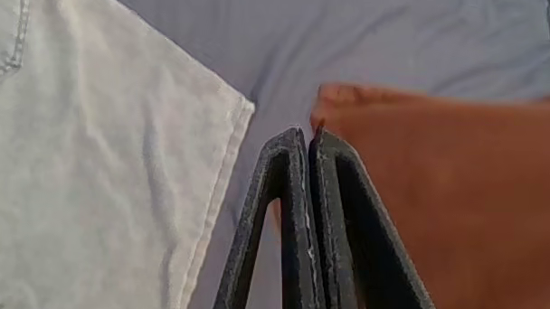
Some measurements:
Point column 510, row 15 is at a depth of 120.2 centimetres.
Of point column 68, row 287 and point column 428, row 42, the one nearer the lens is point column 68, row 287.
As the crow flies, point column 378, row 18 to point column 34, row 44 is 56.0 centimetres.
